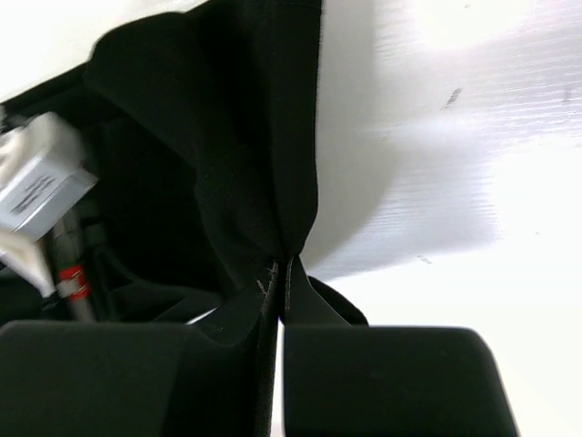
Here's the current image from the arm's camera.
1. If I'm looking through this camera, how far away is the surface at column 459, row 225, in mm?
200
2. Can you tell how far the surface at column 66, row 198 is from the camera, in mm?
156
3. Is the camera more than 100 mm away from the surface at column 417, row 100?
yes
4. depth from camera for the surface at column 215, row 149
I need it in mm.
164
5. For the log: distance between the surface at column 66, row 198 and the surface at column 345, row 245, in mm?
153
